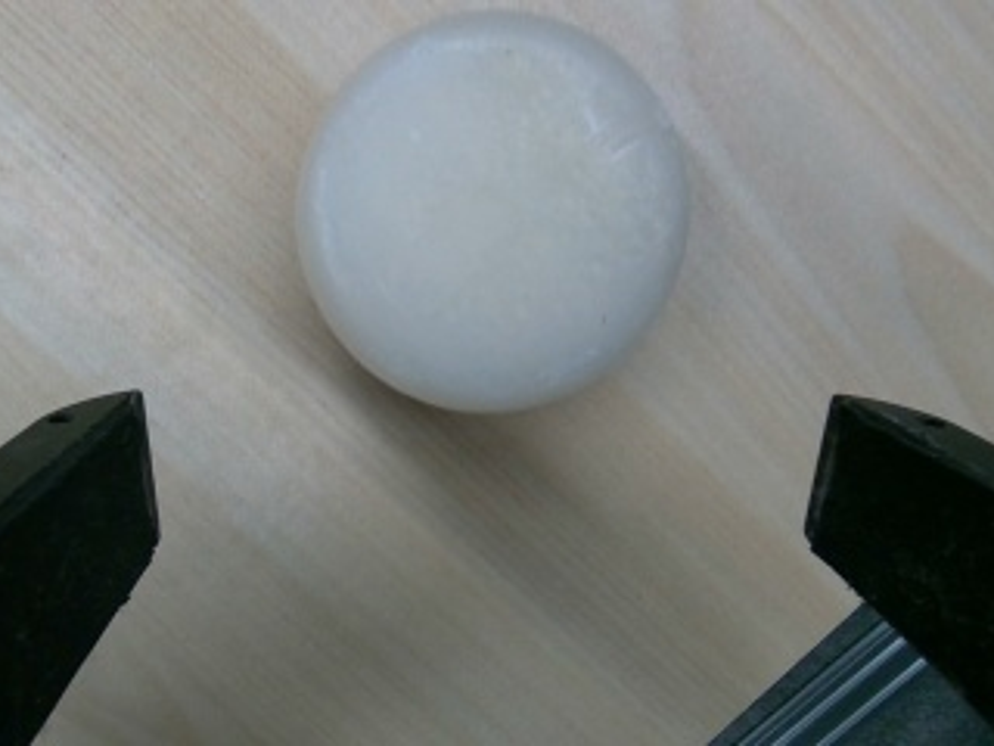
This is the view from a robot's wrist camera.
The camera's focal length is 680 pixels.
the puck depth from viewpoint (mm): 104
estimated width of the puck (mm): 60
